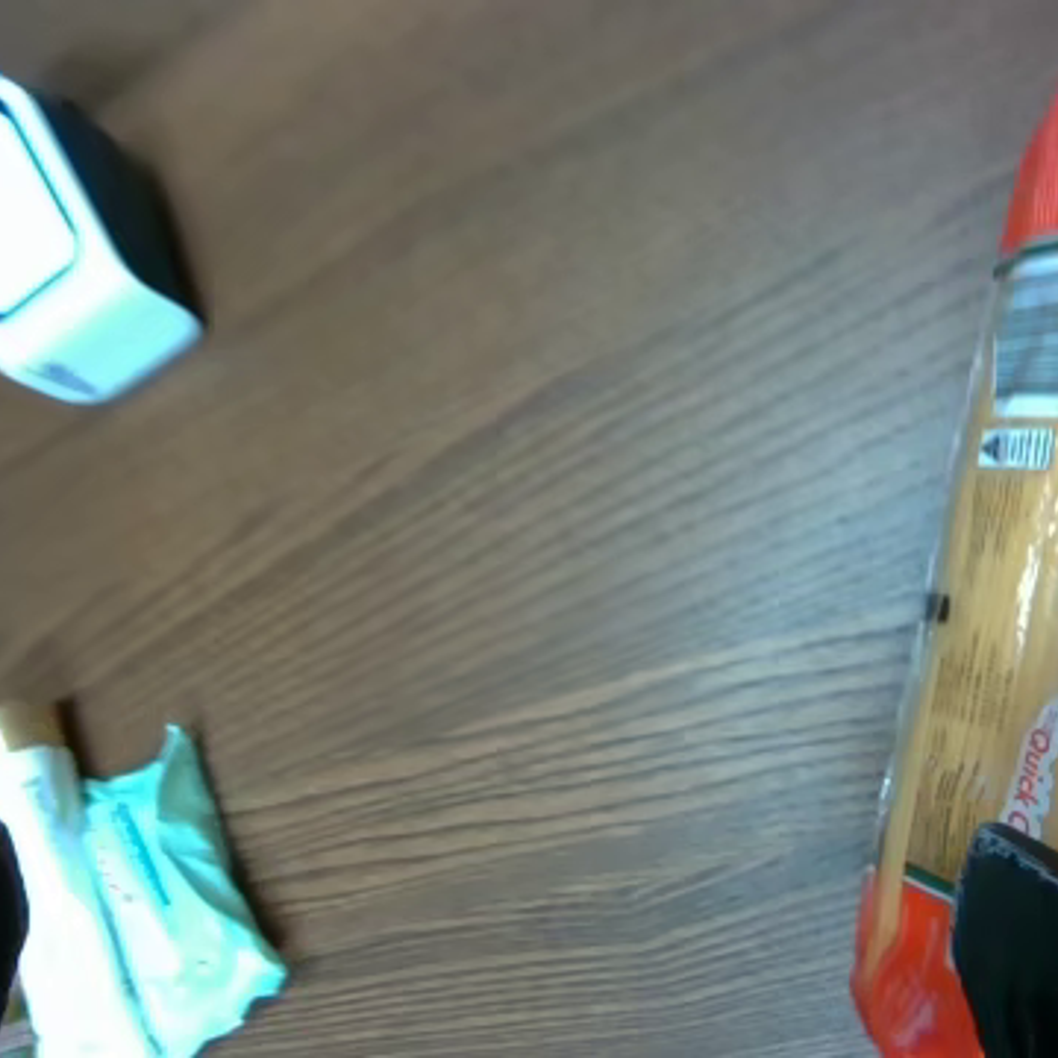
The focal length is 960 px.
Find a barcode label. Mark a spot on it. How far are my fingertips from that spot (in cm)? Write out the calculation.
Where the fingertips would meet: at (485, 874), depth ≈ 9.5 cm
Barcode label: at (1041, 312), depth ≈ 25.9 cm
Forward = object depth - fingertip depth = 25.9 - 9.5 = 16.4 cm
Right of the fingertips ≈ 15.2 cm
Down from the fingertips ≈ -9.3 cm
Straight-line distance = √(forward² + right² + down²) = √(16.4² + 15.2² + (-9.3)²) = 24.2 cm
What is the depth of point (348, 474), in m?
0.42
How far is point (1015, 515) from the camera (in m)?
0.26
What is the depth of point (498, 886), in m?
0.37
